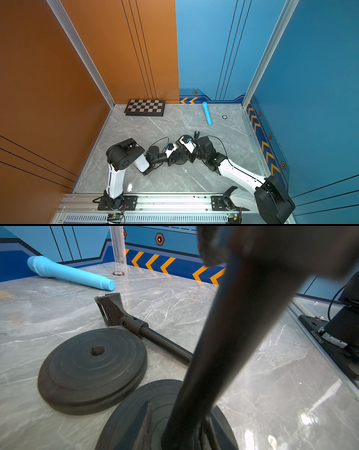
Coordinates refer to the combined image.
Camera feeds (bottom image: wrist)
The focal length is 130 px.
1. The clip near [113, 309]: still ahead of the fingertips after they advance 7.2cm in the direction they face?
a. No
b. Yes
b. Yes
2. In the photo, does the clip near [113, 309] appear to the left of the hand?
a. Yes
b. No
a. Yes
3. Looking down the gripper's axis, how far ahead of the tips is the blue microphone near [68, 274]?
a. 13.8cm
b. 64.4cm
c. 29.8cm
c. 29.8cm
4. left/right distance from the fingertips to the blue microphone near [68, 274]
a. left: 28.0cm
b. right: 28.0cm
a. left: 28.0cm
